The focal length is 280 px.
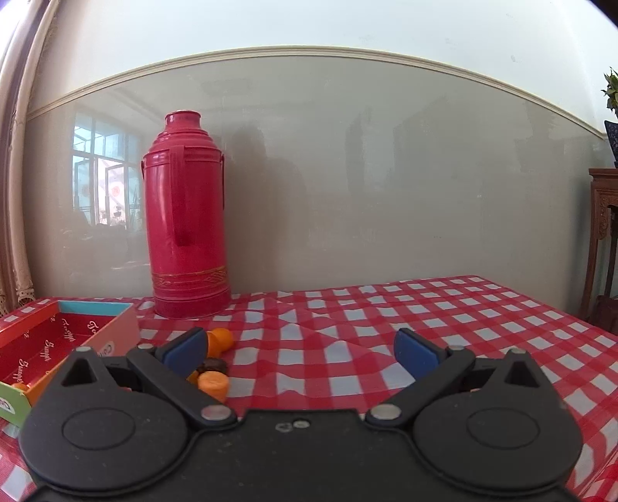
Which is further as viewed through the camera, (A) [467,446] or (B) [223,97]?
(B) [223,97]

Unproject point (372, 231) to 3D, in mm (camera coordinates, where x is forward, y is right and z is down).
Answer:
(618, 153, -68)

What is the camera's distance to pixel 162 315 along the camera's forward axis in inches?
18.20

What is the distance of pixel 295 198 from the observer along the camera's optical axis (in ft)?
1.95

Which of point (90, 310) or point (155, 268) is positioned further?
point (155, 268)

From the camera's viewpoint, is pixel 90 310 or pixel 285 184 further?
pixel 285 184

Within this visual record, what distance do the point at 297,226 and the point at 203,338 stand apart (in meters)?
0.50

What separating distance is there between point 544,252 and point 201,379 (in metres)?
0.97

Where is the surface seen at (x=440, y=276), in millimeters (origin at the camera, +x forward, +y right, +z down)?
(647, 339, 34)

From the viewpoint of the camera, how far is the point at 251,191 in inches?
23.08

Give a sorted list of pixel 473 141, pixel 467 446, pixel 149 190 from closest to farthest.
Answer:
pixel 467 446 < pixel 149 190 < pixel 473 141

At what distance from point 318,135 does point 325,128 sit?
2.1 cm

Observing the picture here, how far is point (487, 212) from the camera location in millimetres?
630

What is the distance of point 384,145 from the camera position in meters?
0.59

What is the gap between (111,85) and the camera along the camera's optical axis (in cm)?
50.6

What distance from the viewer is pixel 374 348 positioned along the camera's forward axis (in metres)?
0.34

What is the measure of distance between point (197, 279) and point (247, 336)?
0.14 m

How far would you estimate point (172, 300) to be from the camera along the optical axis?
1.484 feet

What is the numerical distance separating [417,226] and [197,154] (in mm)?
486

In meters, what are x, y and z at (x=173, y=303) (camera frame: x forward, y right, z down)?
(0.452, -0.218, 0.069)

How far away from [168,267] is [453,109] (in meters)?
0.73

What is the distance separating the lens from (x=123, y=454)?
0.04 meters

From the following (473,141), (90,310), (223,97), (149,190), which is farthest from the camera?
(473,141)
